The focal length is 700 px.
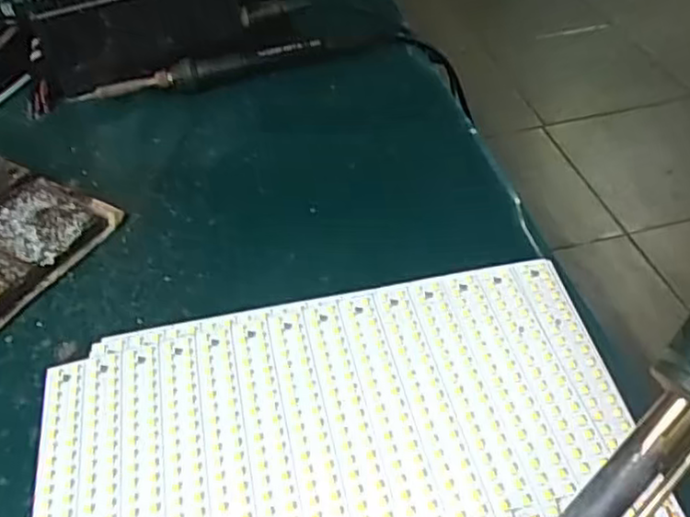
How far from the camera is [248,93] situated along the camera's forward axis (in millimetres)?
512

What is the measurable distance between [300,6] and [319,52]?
3.8cm

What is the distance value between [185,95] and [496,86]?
128.6 centimetres

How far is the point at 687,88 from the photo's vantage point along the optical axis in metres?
1.636

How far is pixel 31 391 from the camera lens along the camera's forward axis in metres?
0.346

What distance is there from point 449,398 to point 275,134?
23.9 cm

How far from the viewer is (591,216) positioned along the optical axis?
1429mm

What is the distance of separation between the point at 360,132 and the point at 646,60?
1476 mm

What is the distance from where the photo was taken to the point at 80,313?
0.380 metres

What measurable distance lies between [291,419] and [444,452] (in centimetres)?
6.8

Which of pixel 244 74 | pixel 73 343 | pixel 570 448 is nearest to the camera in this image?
pixel 570 448

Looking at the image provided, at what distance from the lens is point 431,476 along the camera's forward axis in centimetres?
28.3

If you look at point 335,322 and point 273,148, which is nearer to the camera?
point 335,322

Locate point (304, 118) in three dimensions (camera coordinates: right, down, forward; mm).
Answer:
(-28, -97, 484)

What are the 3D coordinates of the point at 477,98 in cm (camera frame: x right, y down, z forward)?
(31.4, -37.7, 164.9)

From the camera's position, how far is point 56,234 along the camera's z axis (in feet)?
1.310

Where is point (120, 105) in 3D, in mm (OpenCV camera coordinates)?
(-162, -111, 505)

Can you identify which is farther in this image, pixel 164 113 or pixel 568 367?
pixel 164 113

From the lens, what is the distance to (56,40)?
19.36 inches

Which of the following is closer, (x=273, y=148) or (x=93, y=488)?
(x=93, y=488)

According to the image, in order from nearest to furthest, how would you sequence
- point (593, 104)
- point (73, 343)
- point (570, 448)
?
1. point (570, 448)
2. point (73, 343)
3. point (593, 104)

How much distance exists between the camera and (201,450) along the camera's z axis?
29.9 cm

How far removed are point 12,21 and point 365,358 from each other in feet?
1.277
